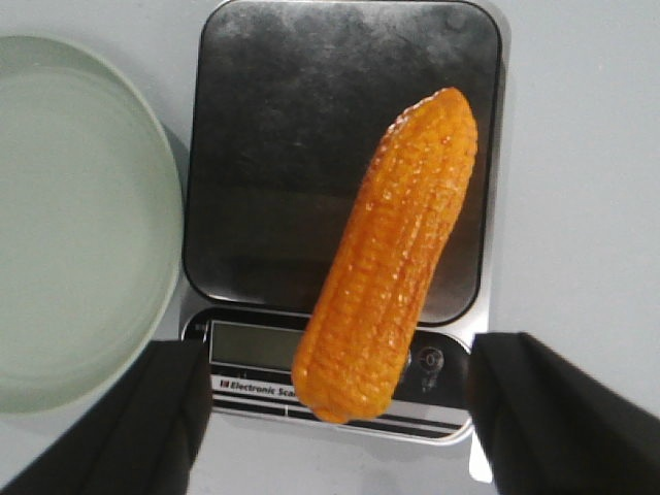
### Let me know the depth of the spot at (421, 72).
22.3 centimeters

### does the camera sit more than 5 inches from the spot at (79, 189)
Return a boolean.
True

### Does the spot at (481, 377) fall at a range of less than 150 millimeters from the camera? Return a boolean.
True

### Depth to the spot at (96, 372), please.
26.9 centimeters

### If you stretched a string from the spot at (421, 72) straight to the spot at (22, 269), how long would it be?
24.0 centimeters

